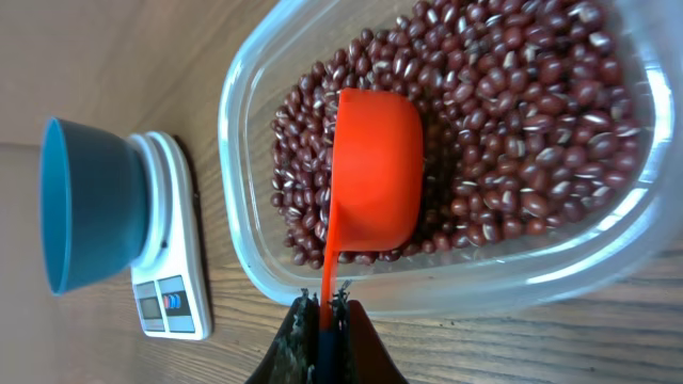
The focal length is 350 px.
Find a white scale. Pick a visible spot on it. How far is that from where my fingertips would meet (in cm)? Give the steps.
Where the fingertips would meet: pixel (338, 317), depth: about 9.5 cm
White scale: pixel (167, 276), depth: about 34.3 cm
Ahead = object depth - fingertip depth = 34.3 - 9.5 = 24.8 cm
Right of the fingertips: about -17.1 cm
Down from the fingertips: about 5.1 cm
Straight-line distance = sqrt(ahead^2 + right^2 + down^2) = sqrt(24.8^2 + (-17.1)^2 + 5.1^2) = 30.6 cm
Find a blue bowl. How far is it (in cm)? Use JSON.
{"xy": [93, 188], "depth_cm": 28.2}
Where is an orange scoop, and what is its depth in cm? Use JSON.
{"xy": [378, 133], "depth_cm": 10.9}
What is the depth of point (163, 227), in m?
0.327
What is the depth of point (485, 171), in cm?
12.0
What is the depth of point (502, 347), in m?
0.148
